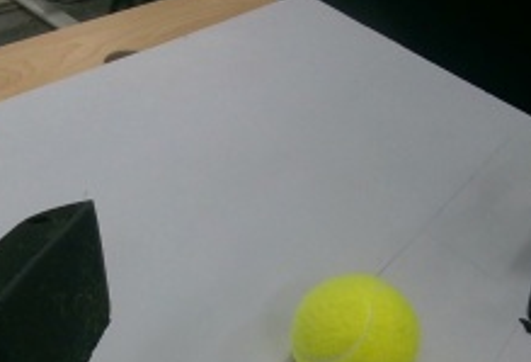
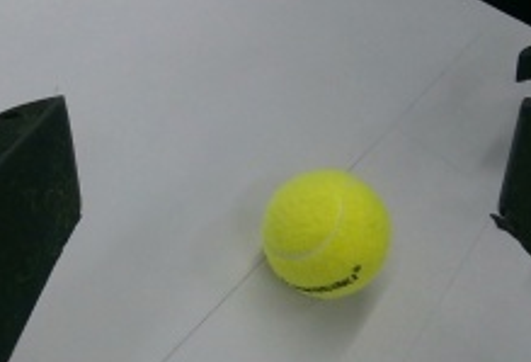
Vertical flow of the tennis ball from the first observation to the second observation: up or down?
up
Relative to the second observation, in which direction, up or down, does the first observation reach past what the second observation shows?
up
